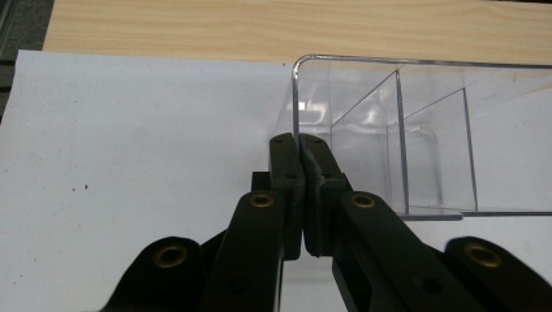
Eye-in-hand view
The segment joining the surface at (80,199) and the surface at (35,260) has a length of 0.04m.
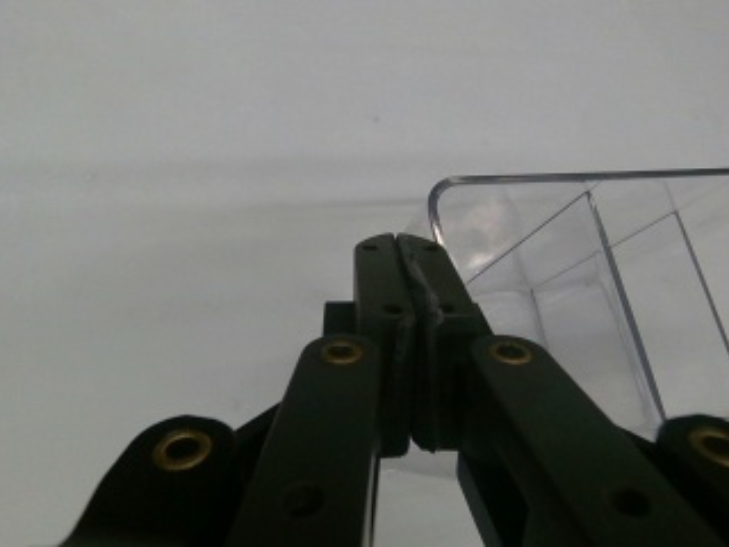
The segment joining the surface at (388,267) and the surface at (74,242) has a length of 0.14m.
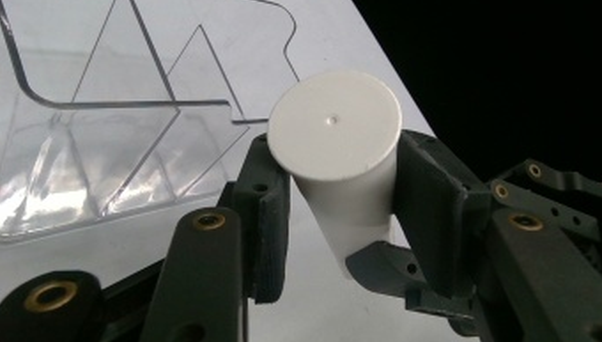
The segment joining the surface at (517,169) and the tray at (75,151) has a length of 0.16m.
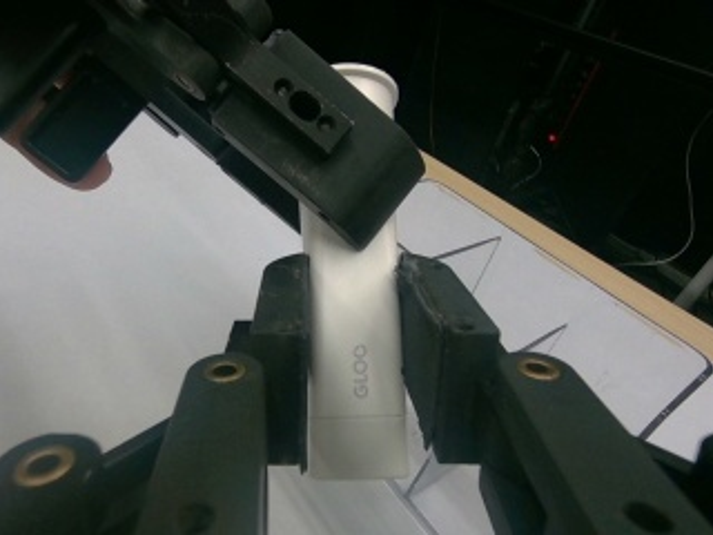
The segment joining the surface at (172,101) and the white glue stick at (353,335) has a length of 0.08m.
